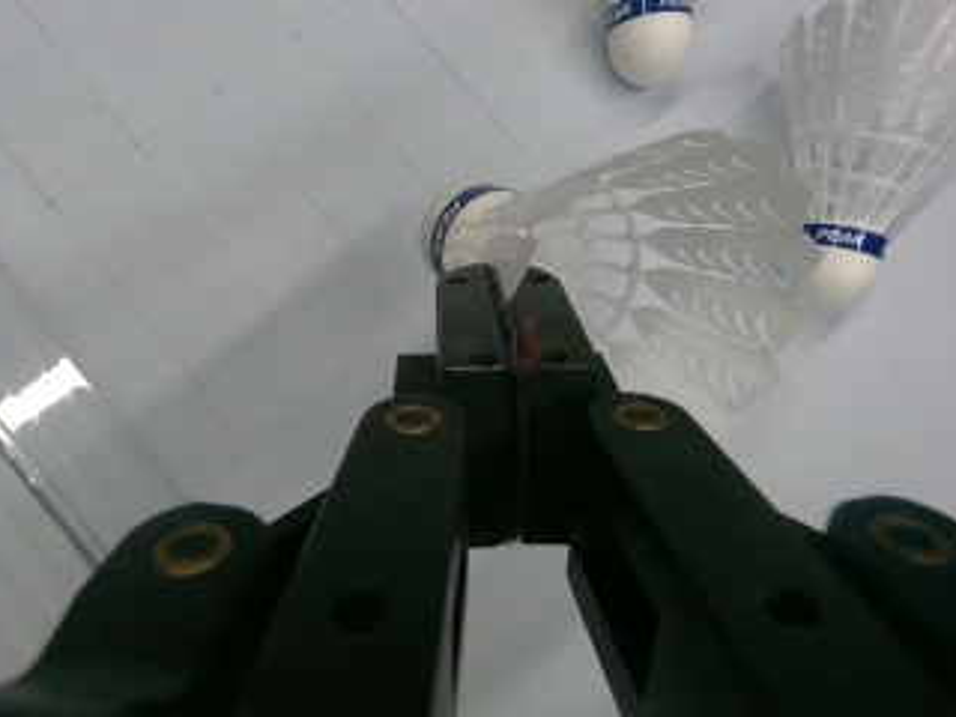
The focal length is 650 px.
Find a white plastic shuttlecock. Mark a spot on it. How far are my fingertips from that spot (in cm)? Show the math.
Where the fingertips would meet: pixel (486, 331), depth: about 10.8 cm
White plastic shuttlecock: pixel (897, 67), depth: about 16.4 cm
Forward = object depth - fingertip depth = 16.4 - 10.8 = 5.6 cm
Right of the fingertips: about 10.7 cm
Down from the fingertips: about -7.0 cm
Distance = sqrt(forward^2 + right^2 + down^2) = sqrt(5.6^2 + 10.7^2 + (-7.0)^2) = 14.0 cm
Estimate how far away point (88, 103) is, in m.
0.192
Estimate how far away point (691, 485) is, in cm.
6.8
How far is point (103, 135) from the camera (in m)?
0.191
